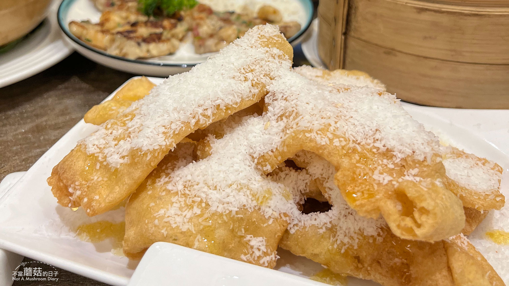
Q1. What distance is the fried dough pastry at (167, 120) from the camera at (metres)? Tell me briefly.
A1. Measured from the camera, the fried dough pastry at (167, 120) is 0.172 m away.

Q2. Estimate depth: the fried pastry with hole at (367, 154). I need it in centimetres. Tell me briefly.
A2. The fried pastry with hole at (367, 154) lies at roughly 15.5 cm from the camera.

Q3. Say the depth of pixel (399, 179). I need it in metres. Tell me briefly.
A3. From the lens, pixel (399, 179) is about 0.148 m away.

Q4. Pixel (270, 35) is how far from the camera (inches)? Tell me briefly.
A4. Looking through the camera, pixel (270, 35) is about 8.3 in away.

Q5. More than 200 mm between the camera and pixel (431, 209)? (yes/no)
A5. No

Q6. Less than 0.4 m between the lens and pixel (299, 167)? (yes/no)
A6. Yes

